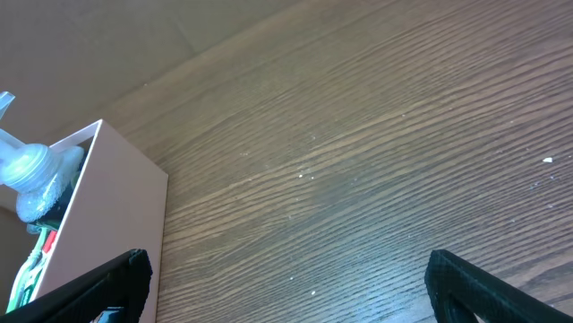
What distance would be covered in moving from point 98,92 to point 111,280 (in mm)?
654

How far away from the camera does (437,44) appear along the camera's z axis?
325 mm

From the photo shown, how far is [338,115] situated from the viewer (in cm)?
31.7

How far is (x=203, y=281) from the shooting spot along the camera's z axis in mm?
254

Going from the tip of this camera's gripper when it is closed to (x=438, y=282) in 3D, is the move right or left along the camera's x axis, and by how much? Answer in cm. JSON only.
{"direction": "right", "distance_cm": 4.6}

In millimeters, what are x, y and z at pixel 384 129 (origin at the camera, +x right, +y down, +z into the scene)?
(97, -30, 280)

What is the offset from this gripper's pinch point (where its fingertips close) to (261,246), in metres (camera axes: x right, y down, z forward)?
(-0.019, 0.040, 0.159)

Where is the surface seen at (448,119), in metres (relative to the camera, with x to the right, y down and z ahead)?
(0.147, -0.036, 0.259)

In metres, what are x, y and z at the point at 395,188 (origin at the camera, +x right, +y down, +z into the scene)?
(0.091, 0.023, 0.238)

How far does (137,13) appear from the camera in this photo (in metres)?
0.52

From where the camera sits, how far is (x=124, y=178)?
28.8 cm

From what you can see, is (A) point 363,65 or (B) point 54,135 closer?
(A) point 363,65

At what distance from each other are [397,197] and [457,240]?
5.1 cm

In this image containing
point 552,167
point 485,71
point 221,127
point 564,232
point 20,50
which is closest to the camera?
point 564,232

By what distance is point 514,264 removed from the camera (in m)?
0.18

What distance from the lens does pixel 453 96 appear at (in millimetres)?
272

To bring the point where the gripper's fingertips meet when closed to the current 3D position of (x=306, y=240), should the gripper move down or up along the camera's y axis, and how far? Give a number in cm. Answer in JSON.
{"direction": "down", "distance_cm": 3.2}

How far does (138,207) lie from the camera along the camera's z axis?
28.9cm

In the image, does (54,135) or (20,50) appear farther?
(54,135)

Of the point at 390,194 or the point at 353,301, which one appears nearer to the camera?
the point at 353,301

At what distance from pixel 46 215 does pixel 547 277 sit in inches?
14.36

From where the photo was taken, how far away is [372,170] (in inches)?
10.14

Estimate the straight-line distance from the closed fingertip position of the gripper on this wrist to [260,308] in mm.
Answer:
149

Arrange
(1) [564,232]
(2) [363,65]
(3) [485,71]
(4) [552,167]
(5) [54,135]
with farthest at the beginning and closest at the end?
(5) [54,135], (2) [363,65], (3) [485,71], (4) [552,167], (1) [564,232]

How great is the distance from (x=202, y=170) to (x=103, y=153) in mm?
107

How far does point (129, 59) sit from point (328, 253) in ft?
1.83

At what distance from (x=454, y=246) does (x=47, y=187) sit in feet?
1.06
